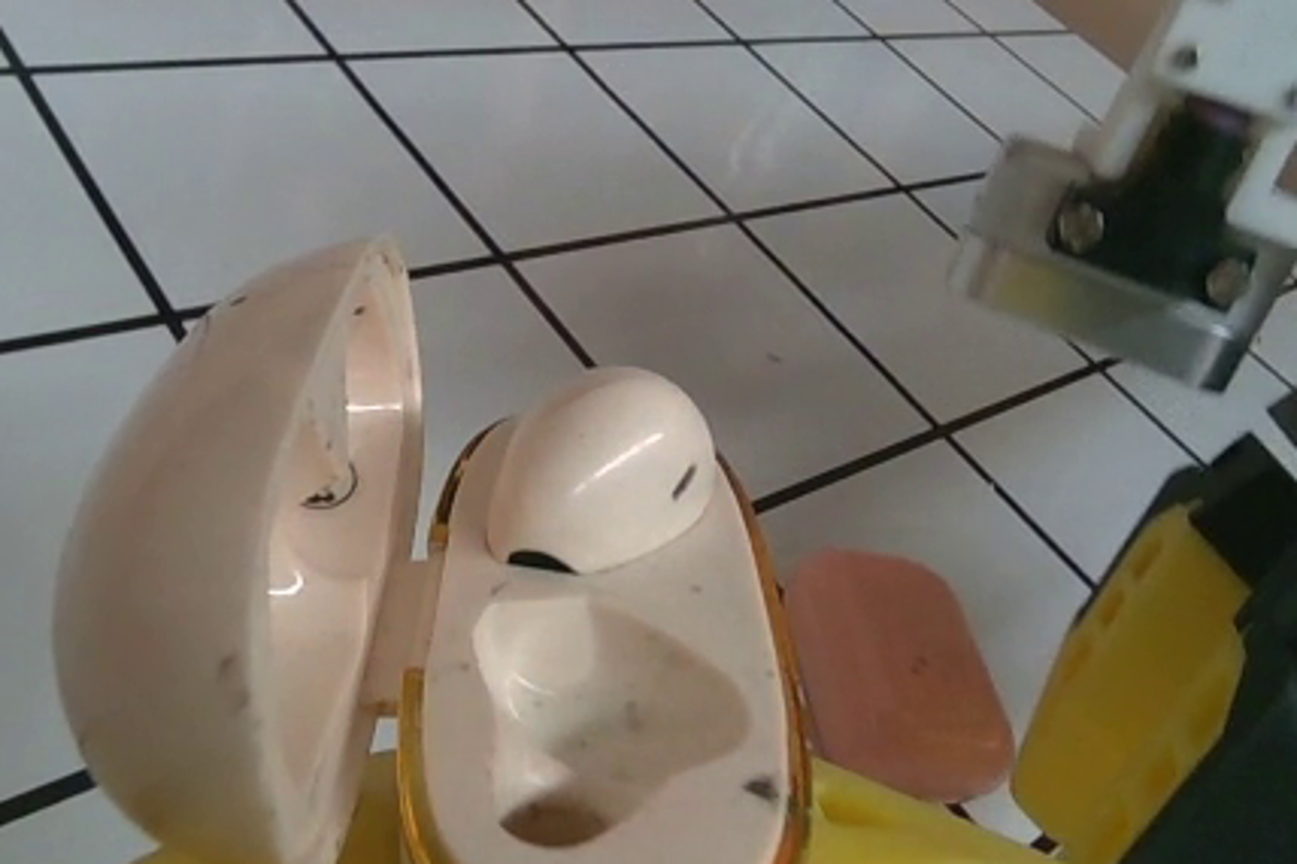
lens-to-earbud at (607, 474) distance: 7.9cm
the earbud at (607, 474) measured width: 1.6cm
